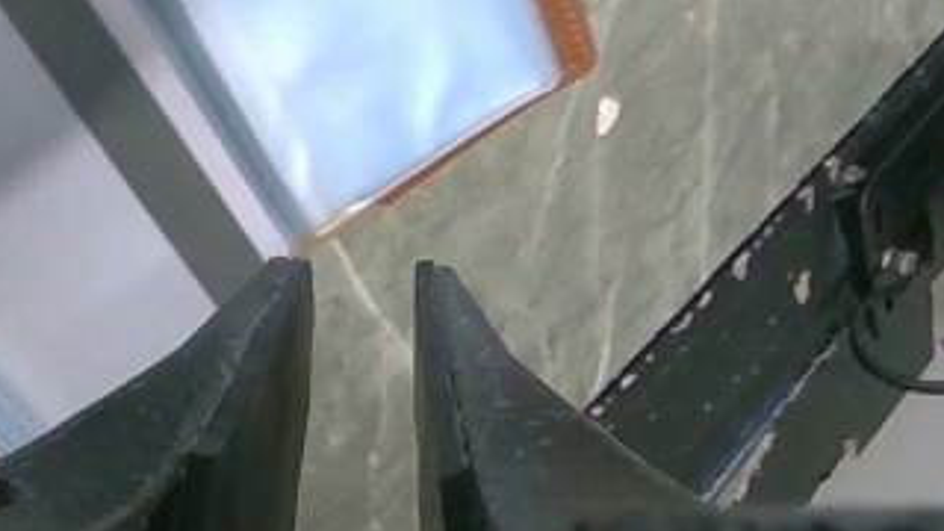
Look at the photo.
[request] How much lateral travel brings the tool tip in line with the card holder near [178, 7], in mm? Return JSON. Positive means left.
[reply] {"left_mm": 42}
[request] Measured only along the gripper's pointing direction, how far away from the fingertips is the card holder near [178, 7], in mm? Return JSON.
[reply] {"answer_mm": 65}
